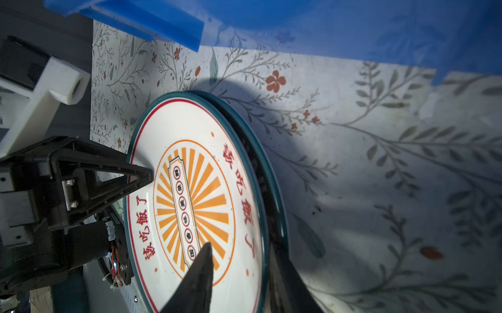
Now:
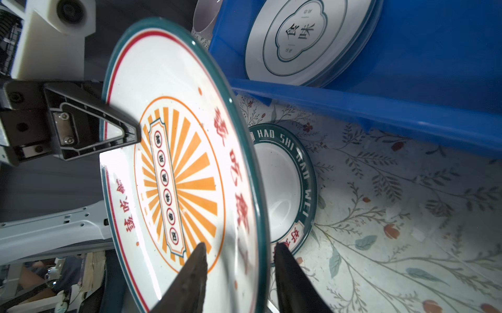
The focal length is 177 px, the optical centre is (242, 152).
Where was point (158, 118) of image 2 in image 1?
moved
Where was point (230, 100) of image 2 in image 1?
moved
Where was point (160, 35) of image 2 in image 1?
moved
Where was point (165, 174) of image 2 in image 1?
moved
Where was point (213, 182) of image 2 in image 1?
moved
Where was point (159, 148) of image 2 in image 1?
moved
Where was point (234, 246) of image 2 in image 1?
moved
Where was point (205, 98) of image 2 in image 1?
moved
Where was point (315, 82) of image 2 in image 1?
out of view
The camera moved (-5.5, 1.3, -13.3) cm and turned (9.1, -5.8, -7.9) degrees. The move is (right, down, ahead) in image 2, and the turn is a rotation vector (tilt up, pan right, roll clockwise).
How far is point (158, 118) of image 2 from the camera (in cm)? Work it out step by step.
In image 1: it moved, so can't triangulate
Estimated depth ≈ 13.1 cm
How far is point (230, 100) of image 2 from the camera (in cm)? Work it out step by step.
In image 1: it moved, so can't triangulate
Estimated depth ≈ 6.4 cm
